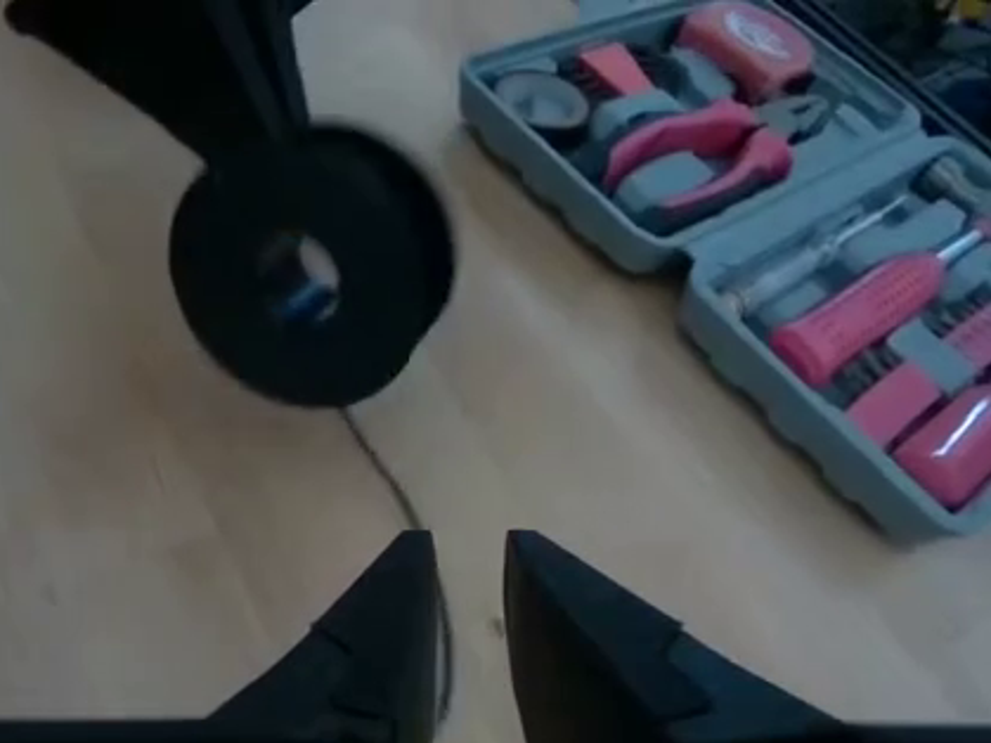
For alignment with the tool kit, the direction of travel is right.
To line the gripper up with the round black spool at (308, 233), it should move 3.3 centimetres to the left and 3.5 centimetres up.
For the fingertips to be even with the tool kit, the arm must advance 19.3 centimetres.
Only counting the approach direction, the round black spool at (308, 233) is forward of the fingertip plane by 9.6 centimetres.
